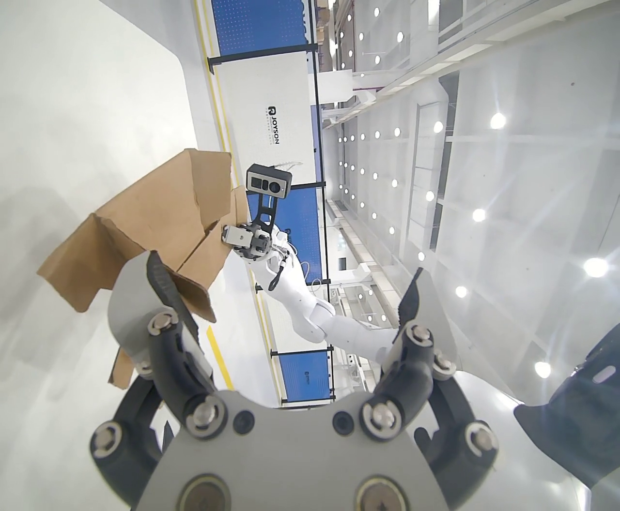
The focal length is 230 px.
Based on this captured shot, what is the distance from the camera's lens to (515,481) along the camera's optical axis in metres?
0.243

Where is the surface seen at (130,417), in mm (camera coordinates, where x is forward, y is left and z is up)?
(68, 51, -49)

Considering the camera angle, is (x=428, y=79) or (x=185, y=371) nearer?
(x=185, y=371)

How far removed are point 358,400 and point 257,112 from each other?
315.3cm

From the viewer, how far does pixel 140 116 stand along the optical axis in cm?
35.3

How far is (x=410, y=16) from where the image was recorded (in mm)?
3835

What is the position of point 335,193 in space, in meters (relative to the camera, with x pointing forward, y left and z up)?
(7.566, -1.270, 2.149)

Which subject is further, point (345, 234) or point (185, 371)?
point (345, 234)

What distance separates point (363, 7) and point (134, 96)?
23.419 feet

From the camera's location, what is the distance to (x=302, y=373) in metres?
3.878

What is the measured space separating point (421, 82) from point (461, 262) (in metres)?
3.559

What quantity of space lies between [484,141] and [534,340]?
10.276 ft

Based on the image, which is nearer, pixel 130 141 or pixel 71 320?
pixel 71 320

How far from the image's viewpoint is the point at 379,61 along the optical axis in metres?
4.865

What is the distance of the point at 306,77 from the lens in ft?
8.201

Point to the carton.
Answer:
(160, 208)

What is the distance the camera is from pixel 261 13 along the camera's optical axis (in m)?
2.259

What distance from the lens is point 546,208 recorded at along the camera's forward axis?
283.1cm
